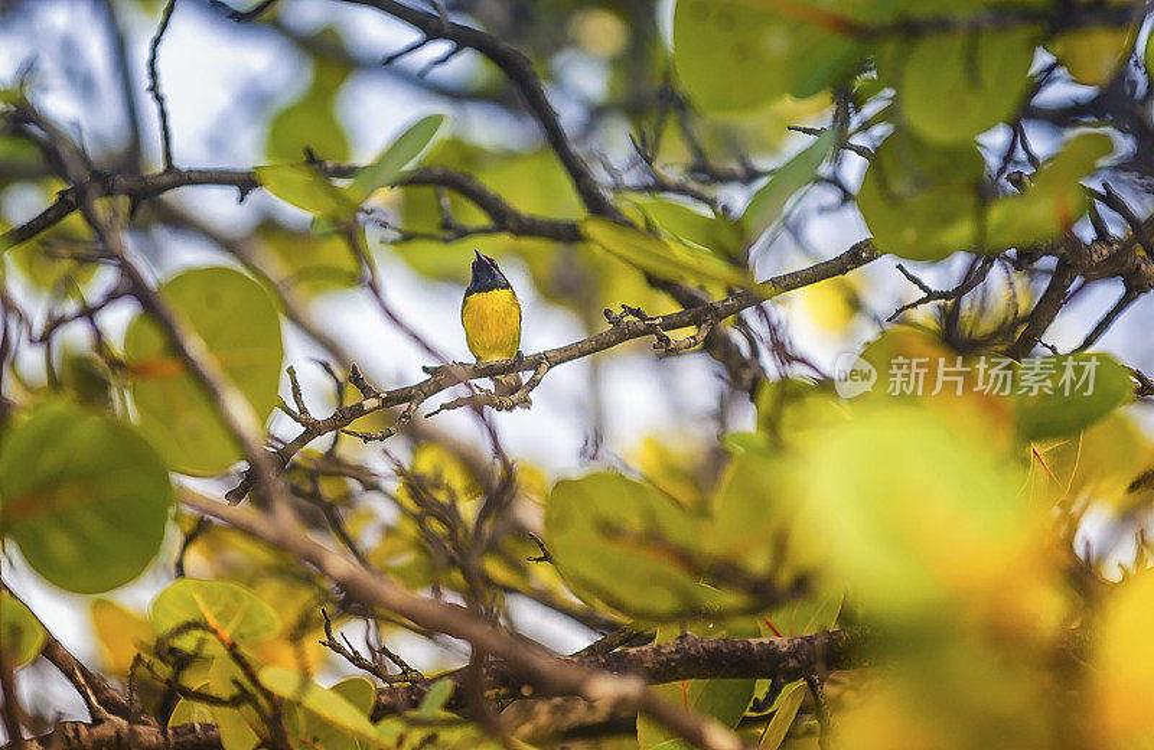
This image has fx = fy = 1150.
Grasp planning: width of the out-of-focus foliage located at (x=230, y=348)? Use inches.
4.0 in.
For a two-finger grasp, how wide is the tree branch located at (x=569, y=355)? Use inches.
0.5 in.
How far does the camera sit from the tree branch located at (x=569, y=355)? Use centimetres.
89.5 cm.
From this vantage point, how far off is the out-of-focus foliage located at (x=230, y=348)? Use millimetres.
738 mm.
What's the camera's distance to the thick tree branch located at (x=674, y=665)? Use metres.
0.789 m.
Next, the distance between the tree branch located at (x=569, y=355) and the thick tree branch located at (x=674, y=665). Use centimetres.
25.0 cm.
